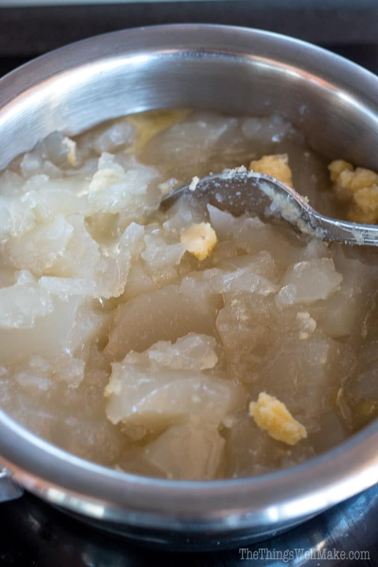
The span of the white gelatin piece near (170, 384) along its longest direction is 5.0 centimeters.
